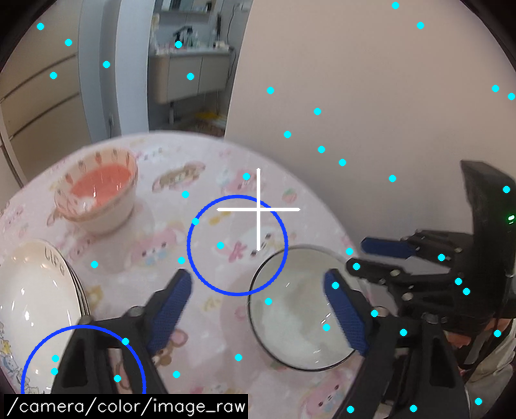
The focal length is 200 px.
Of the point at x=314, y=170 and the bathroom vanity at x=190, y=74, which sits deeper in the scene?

That would be the bathroom vanity at x=190, y=74.

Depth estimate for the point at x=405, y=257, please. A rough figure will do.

Around 15 centimetres.

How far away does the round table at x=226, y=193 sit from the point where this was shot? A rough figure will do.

Maybe 29 centimetres.

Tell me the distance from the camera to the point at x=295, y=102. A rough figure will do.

38 centimetres or so.

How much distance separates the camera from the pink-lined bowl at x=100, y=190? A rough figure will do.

Somewhere near 22 centimetres.

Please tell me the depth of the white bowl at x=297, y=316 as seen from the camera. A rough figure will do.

19 centimetres or so.

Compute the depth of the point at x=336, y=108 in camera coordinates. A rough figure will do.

Somewhere near 34 centimetres.

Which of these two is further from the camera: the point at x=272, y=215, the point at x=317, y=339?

The point at x=272, y=215 is farther.

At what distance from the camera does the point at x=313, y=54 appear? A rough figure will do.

29 centimetres from the camera.

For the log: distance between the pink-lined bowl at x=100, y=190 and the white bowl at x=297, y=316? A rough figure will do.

About 31 centimetres, straight-line.

